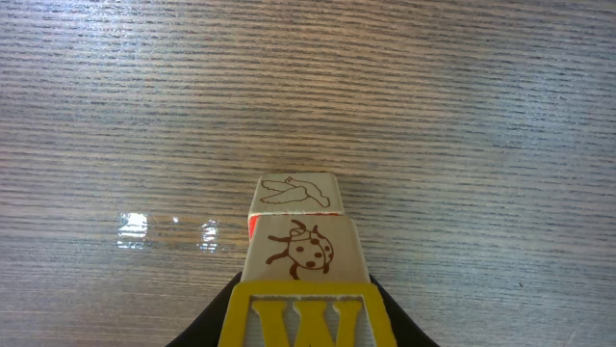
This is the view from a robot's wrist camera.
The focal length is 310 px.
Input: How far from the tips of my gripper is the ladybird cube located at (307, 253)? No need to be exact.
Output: 0.02 m, roughly.
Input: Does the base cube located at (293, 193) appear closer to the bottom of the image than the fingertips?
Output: No.
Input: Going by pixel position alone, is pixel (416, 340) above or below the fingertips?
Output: In the picture, pixel (416, 340) is below the fingertips.
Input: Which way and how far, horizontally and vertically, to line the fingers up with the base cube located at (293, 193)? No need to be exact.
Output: That's 0.00 m left and 0.02 m up.
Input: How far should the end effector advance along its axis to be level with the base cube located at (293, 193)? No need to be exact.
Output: The base cube located at (293, 193) is 0.02 m ahead.
